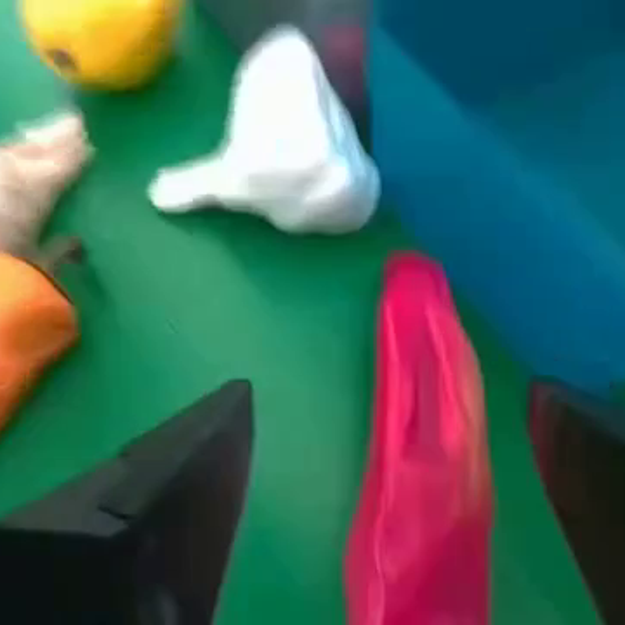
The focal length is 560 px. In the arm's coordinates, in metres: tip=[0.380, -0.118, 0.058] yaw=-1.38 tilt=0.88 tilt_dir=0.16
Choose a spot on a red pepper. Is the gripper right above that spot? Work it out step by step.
Red pepper: at (417, 433)
Going straight down, the gripper lands at: (358, 483)
Offset right in the picture ≈ 0.010 m
Offset up in the picture ≈ 0.002 m
Picture right, in the arm's axes = (cos(yaw), sin(yaw)) = (cos(-1.38), sin(-1.38)) = (0.190, -0.982)
Picture up, in the arm's axes = (-sin(yaw), cos(yaw)) = (0.982, 0.190)
Move = offset right × picture right + offset up × picture up = 0.010 × (0.190, -0.982) + 0.002 × (0.982, 0.190) = (0.004, -0.009) m
New position = tip + move = (0.380, -0.118) + (0.004, -0.009) = (0.384, -0.127) m
Length of the move = √(0.004² + (-0.009)²) = 0.010 m
Lined up (within 0.02 m)? 0.010 < 0.02, so yes
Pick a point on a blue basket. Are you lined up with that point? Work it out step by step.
Blue basket: at (610, 174)
Going straight down, the gripper lands at: (358, 483)
Offset right in the picture ≈ 0.104 m
Offset up in the picture ≈ 0.124 m
Picture right, in the arm's axes = (cos(yaw), sin(yaw)) = (cos(-1.38), sin(-1.38)) = (0.190, -0.982)
Picture up, in the arm's axes = (-sin(yaw), cos(yaw)) = (0.982, 0.190)
Move = offset right × picture right + offset up × picture up = 0.104 × (0.190, -0.982) + 0.124 × (0.982, 0.190) = (0.142, -0.079) m
New position = tip + move = (0.380, -0.118) + (0.142, -0.079) = (0.522, -0.197) m
Length of the move = √(0.142² + (-0.079)²) = 0.162 m
Lined up (within 0.02 m)? 0.162 ≥ 0.02, so no
